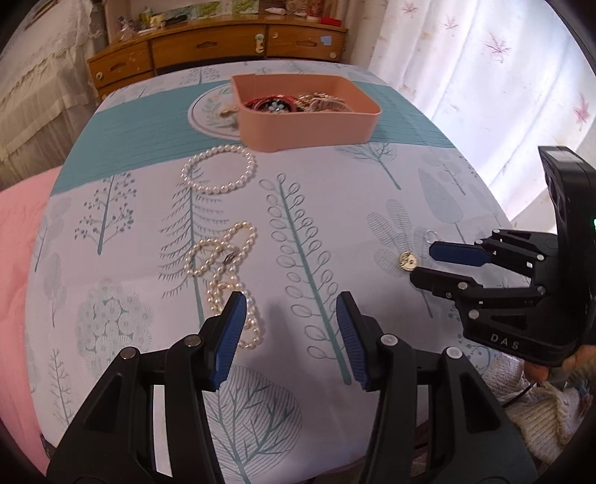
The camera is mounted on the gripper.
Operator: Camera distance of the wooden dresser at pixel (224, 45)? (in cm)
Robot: About 67.0 centimetres
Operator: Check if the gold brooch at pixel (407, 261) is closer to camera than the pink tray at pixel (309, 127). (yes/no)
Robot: Yes
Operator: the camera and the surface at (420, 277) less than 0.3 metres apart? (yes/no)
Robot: Yes
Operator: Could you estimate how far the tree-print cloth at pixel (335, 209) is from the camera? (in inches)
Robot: About 8.2 inches
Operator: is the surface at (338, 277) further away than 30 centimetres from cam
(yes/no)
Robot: No
